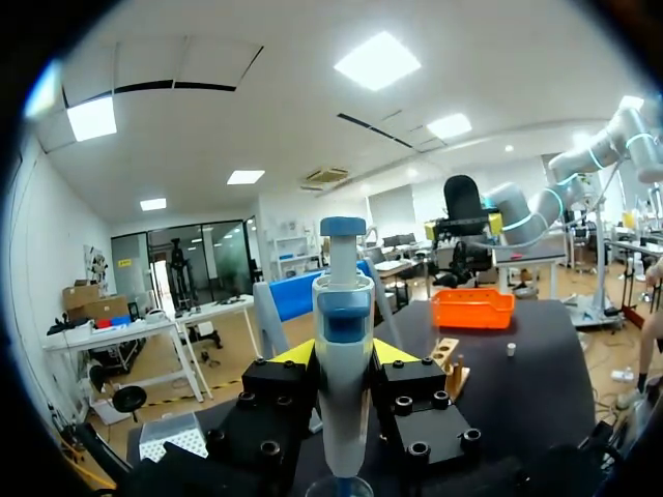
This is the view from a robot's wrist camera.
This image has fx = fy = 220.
> Straight-line distance, the surface at (506, 260) to the surface at (252, 238) in cm? Round it. Don't use digits.
Five hundred ninety-one centimetres.
> In terms of distance to the camera, which is greater: the surface at (172, 286) or the surface at (252, 238)?
The surface at (252, 238).
> How much more distant than the surface at (491, 103) is the surface at (235, 285) in cm? Round it. Don't use digits.
Three hundred sixty-eight centimetres.
> The surface at (506, 260) or the surface at (276, 258): which one is farther away from the camera?
The surface at (276, 258).
> What's the z-distance of the surface at (198, 157) from the camera in cm? Round it. Don't use digits.
Two hundred thirty-four centimetres.
> How far from the surface at (276, 258) is the surface at (172, 286) in cm? Round it. Don't use digits.
Two hundred fifty-nine centimetres.
